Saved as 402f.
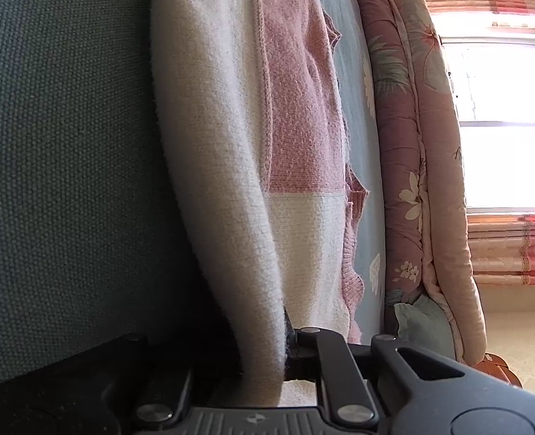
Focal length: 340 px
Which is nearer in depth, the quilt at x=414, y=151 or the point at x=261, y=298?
the point at x=261, y=298
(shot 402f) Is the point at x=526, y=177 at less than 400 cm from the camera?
yep
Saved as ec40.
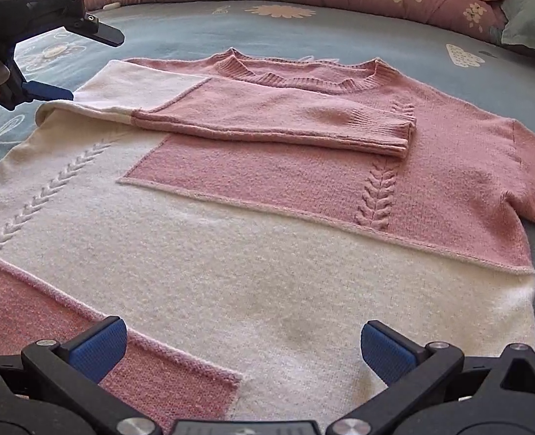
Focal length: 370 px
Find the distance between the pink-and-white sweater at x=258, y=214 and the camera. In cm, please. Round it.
about 22 cm
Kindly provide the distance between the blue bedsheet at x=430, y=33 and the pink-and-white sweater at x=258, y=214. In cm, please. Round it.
about 65 cm
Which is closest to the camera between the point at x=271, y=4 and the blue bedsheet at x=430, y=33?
the blue bedsheet at x=430, y=33
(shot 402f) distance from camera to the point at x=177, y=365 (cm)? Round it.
about 7 cm
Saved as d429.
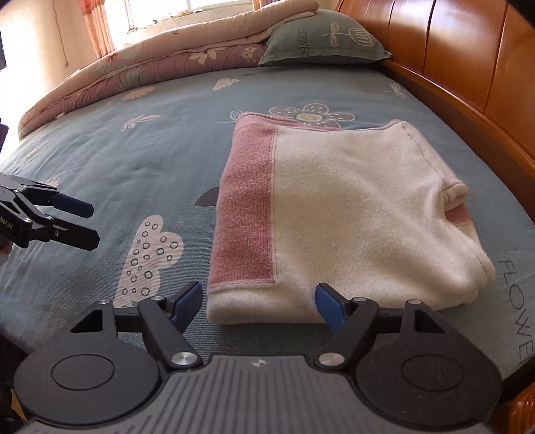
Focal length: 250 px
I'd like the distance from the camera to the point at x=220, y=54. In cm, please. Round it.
about 69 cm
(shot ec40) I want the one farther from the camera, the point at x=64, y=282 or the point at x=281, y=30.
the point at x=281, y=30
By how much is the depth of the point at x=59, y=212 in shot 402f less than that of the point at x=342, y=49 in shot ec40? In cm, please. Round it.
41 cm
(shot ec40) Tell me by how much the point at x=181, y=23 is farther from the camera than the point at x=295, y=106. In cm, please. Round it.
about 32 cm
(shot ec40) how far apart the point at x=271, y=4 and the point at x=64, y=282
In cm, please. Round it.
about 81 cm
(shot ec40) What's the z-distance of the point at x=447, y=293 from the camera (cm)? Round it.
about 17 cm
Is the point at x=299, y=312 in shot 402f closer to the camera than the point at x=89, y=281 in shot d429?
yep
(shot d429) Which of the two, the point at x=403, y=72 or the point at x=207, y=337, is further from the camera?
the point at x=403, y=72
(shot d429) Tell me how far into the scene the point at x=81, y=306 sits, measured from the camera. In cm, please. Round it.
about 18 cm
